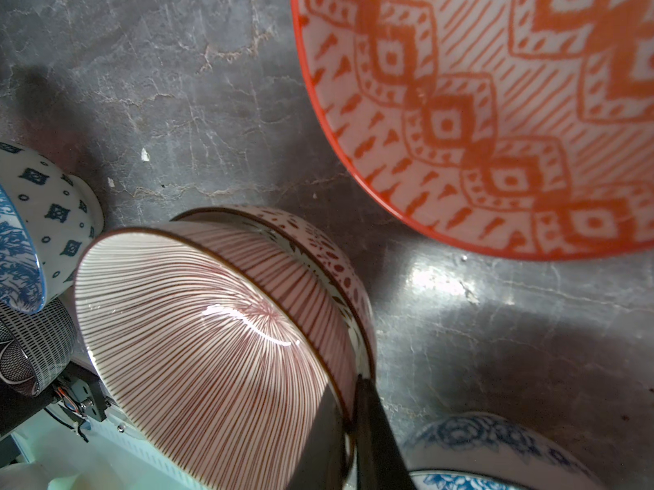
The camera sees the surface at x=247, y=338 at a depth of 15.3 cm.
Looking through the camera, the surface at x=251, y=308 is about 15.1 cm away.
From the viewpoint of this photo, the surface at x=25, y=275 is 23.4 cm away.
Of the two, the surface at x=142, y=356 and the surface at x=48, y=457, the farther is the surface at x=48, y=457.
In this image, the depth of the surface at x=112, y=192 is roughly 22.1 cm.
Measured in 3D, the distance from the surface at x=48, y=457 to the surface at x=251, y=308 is 74.6 cm.
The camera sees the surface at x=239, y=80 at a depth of 14.6 cm.
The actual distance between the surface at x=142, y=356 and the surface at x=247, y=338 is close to 4.6 cm.
